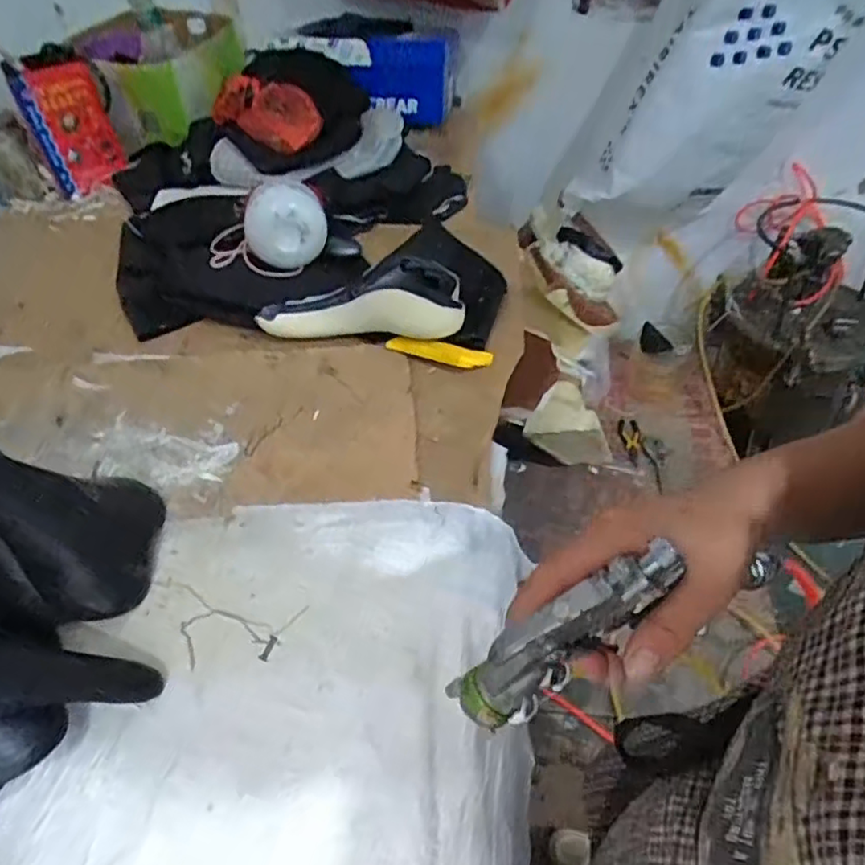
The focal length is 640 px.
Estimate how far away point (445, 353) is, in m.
0.794
